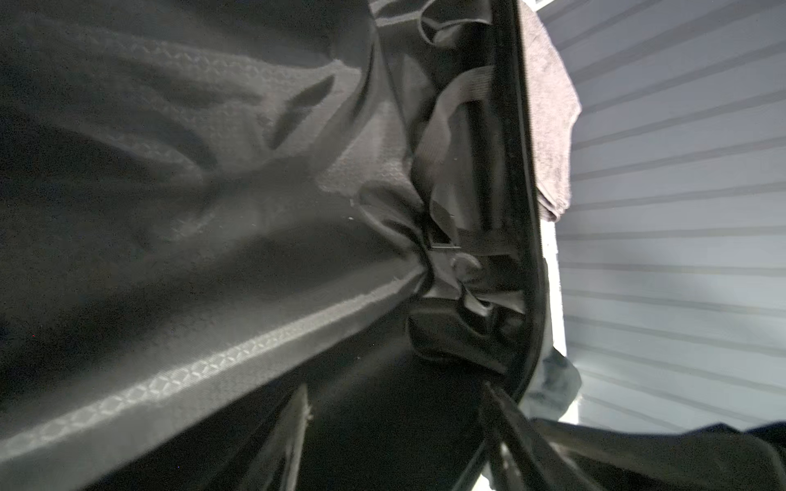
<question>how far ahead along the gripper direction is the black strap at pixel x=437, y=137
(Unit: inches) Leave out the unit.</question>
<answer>6.2</answer>
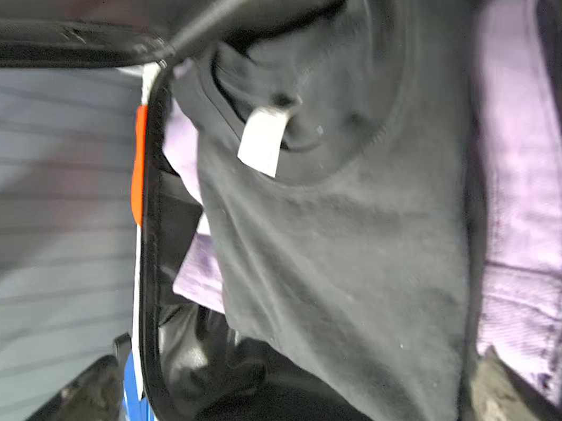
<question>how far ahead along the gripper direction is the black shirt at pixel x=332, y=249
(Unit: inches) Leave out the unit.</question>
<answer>3.9</answer>
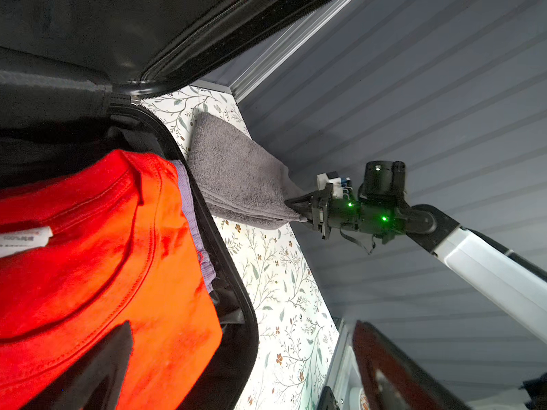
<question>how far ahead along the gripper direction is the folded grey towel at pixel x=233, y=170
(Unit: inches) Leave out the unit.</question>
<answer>15.8</answer>
